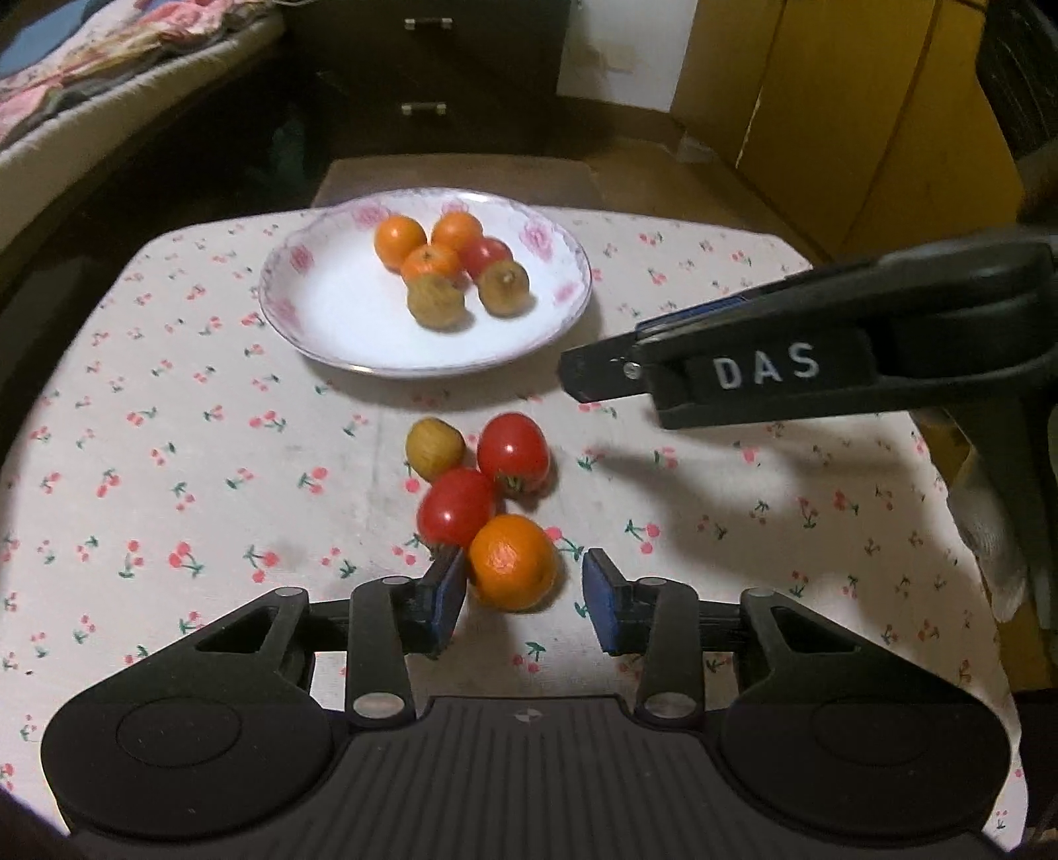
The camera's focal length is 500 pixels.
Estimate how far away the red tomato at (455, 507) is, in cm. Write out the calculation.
Actual size ≈ 3.3 cm
Endpoints: (427, 544), (482, 475)
Apparent size = √((482 − 427)² + (544 − 475)²) = 88 px
Depth = focal length × actual size ÷ apparent size = 500 × 3.3 ÷ 88 = 18.8 cm
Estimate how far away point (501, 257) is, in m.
0.27
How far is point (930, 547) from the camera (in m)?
0.21
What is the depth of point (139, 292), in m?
0.26
